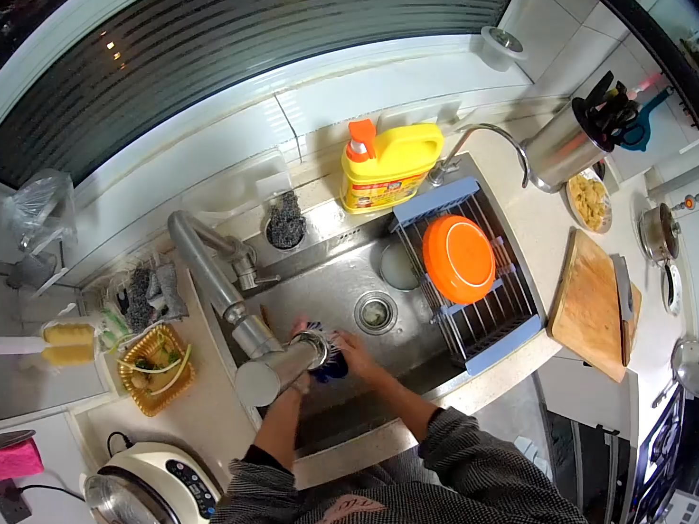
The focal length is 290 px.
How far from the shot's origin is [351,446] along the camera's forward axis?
1.599 ft

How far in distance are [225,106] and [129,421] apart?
0.682 meters

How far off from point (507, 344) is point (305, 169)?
0.548 m

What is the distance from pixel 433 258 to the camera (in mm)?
548

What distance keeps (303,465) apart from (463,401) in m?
0.348

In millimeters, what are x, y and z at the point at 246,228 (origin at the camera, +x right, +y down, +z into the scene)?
(-201, -67, 550)

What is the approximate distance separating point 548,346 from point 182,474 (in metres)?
0.848

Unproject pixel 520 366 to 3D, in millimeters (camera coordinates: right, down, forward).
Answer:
(379, 222, 532)

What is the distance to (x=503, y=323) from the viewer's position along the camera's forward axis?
0.625m

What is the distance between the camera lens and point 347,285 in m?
0.744

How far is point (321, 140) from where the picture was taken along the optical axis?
0.474m

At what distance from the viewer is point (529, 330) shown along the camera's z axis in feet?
1.812

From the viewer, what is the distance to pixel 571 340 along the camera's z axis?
530mm

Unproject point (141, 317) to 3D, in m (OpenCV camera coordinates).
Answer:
(-0.388, 0.098, 0.439)

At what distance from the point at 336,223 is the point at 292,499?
506 millimetres

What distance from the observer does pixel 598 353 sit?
528 mm

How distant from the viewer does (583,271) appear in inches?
21.95
